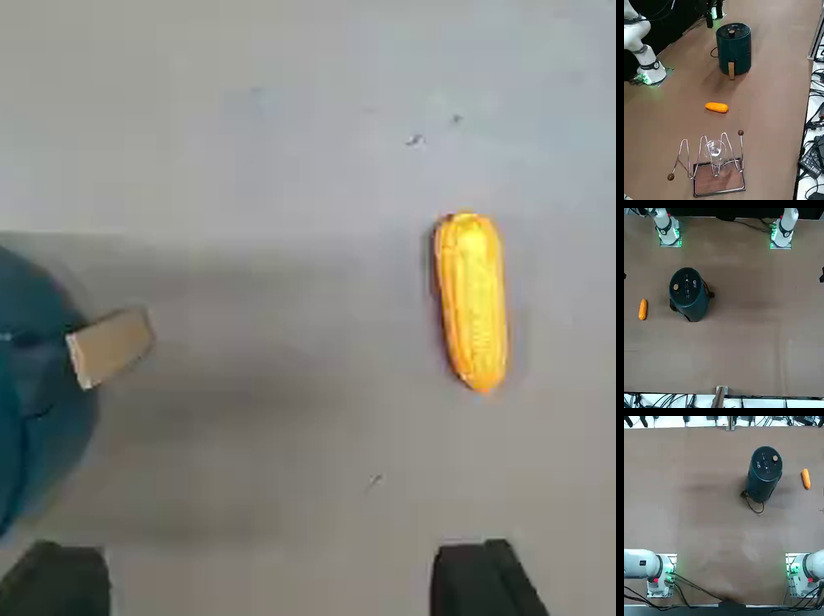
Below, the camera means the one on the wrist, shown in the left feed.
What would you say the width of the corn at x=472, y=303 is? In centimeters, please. approximately 4.5cm
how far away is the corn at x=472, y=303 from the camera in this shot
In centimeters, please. approximately 55.1cm
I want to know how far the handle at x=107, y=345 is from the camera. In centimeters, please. approximately 51.5cm
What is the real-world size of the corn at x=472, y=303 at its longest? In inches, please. approximately 5.2in
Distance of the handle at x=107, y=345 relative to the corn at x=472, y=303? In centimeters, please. approximately 25.6cm
